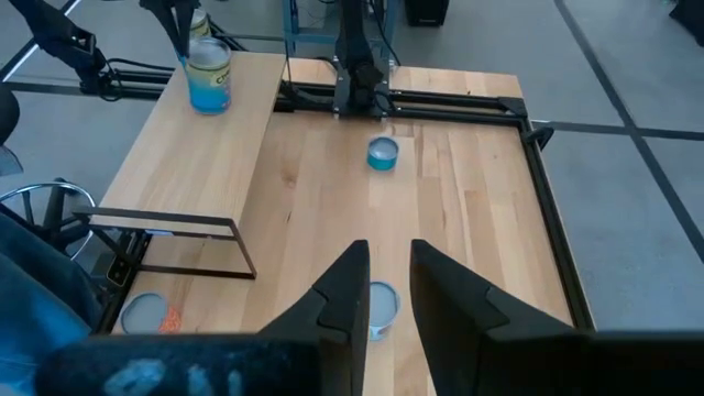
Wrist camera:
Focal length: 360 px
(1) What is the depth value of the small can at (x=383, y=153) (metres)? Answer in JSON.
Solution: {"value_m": 0.716}
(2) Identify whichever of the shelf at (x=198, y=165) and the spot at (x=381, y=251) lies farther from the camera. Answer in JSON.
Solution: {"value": "spot at (x=381, y=251)"}
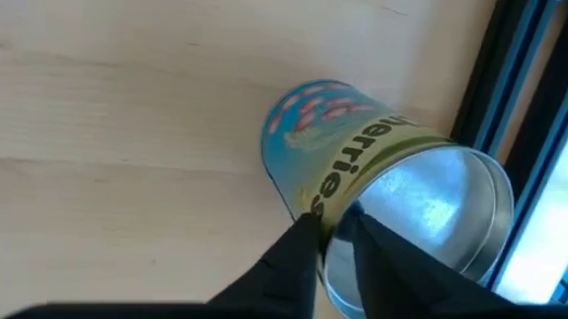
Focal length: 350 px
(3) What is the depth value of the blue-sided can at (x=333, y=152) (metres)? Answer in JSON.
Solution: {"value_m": 0.117}
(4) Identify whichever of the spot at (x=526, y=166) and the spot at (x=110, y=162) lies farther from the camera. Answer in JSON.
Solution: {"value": "spot at (x=526, y=166)"}
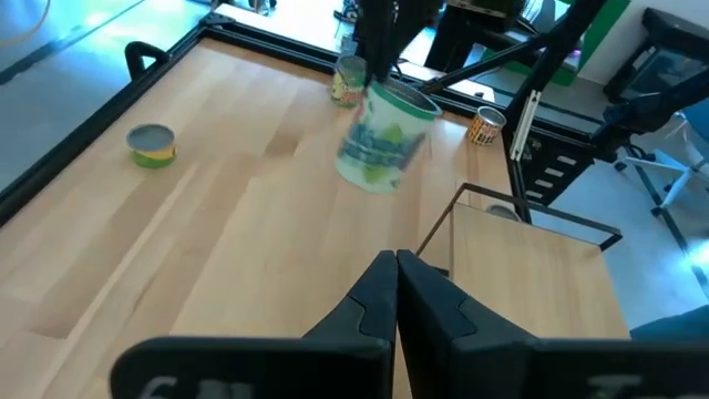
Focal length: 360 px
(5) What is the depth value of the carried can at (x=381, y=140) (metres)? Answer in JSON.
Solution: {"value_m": 0.295}
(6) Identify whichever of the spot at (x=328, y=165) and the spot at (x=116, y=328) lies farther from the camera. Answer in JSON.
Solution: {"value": "spot at (x=328, y=165)"}
